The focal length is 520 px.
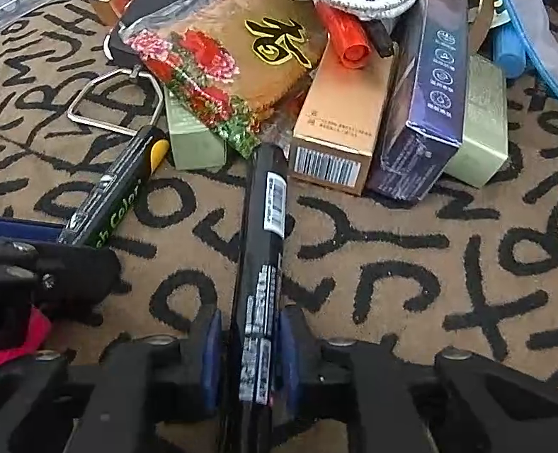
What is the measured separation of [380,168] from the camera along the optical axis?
0.623ft

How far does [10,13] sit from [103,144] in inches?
7.79

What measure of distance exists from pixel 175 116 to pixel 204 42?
1.34 inches

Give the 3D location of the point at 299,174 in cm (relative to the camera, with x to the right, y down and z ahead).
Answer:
(0.8, -2.0, 20.3)

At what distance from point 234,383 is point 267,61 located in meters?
0.152

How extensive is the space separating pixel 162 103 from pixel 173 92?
0.042 meters

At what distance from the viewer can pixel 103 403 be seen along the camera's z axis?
2.80 inches

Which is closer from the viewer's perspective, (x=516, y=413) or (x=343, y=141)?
(x=516, y=413)

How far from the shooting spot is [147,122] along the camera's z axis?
242 millimetres

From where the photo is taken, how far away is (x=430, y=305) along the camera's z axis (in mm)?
168

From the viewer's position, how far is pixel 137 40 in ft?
0.650

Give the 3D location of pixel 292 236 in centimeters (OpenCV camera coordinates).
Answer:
(0.5, 0.3, 19.2)

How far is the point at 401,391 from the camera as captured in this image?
0.078m

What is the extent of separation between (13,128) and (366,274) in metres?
0.193

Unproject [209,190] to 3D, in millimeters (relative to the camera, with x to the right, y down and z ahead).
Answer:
(-28, -14, 210)

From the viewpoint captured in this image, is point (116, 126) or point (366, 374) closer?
point (366, 374)

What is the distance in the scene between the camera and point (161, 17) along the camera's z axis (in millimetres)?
215

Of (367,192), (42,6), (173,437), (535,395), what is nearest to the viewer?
(535,395)

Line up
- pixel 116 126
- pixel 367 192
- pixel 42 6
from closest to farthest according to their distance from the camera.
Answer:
pixel 367 192 → pixel 116 126 → pixel 42 6

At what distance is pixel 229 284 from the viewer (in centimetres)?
18.0

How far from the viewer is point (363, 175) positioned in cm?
19.4

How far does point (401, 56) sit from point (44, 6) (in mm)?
277

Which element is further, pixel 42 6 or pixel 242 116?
pixel 42 6
